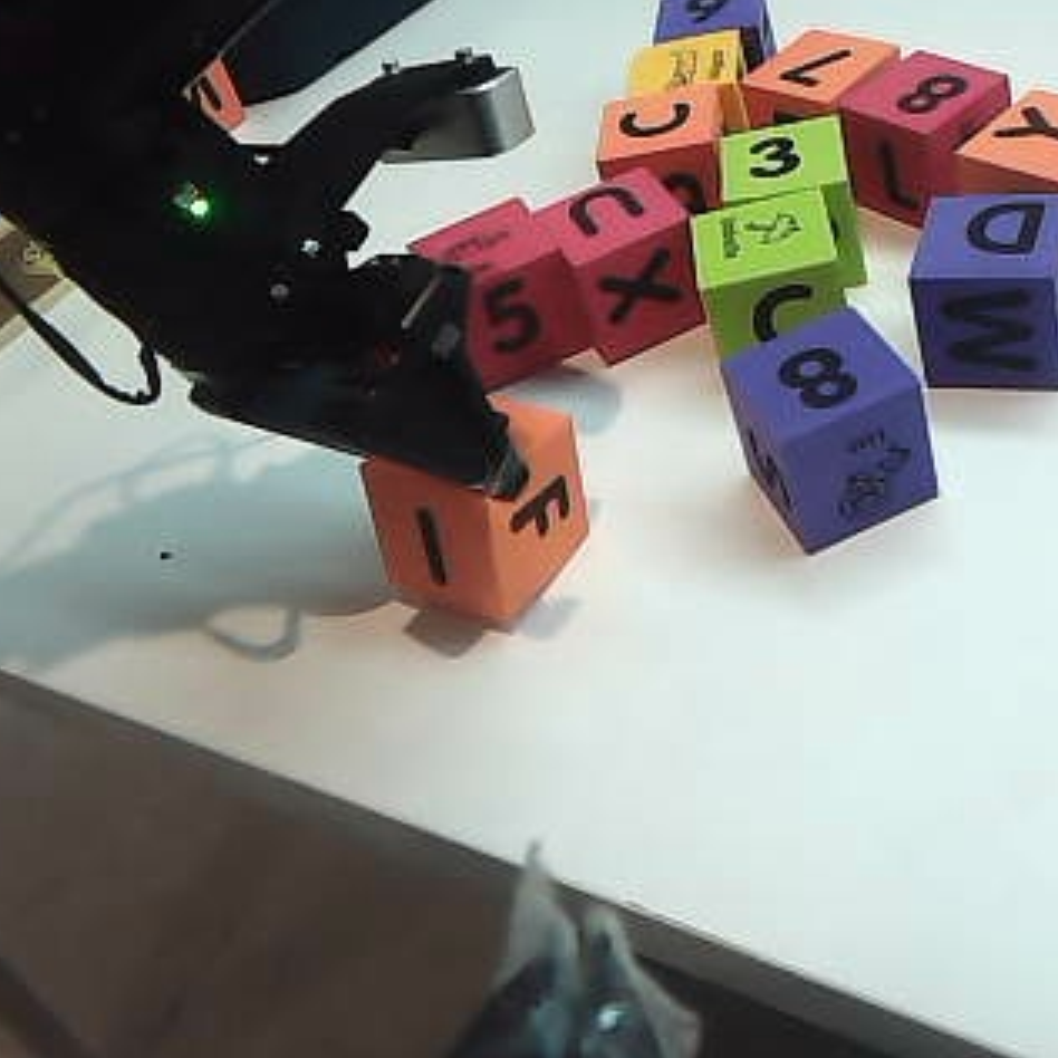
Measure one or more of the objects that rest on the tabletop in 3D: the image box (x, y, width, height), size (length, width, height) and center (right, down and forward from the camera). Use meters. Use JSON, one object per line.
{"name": "purple letter block", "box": [723, 308, 214, 244], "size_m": [0.056, 0.049, 0.050], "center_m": [0.098, -0.028, 0.492]}

